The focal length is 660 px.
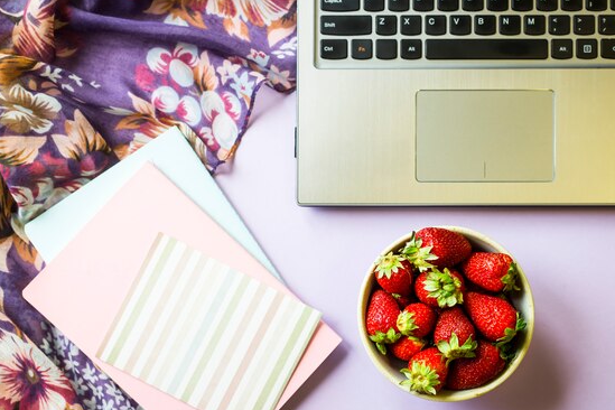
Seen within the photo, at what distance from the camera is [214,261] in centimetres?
62

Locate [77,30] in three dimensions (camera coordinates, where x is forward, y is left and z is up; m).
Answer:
(0.64, 0.22, 0.17)

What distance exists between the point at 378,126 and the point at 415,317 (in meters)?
0.17

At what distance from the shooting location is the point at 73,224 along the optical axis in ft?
2.09

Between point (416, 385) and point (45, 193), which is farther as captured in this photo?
point (45, 193)

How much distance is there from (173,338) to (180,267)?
0.22ft

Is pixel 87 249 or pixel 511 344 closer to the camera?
pixel 511 344

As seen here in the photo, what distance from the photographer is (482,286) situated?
53cm

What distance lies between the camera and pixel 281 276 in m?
0.62

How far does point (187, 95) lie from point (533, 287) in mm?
377

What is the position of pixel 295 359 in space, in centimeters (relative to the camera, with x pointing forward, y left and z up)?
(61, 1, -14)

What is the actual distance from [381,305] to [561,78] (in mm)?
250

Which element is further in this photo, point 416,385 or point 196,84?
point 196,84

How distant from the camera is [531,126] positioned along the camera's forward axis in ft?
1.87

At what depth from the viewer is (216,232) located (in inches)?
24.4

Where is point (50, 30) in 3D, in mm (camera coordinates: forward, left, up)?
(617, 240, 163)

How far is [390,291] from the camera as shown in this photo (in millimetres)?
528

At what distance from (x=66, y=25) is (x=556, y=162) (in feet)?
1.56

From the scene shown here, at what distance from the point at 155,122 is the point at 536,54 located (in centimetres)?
36

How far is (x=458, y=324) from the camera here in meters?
0.51

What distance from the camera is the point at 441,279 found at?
20.0 inches
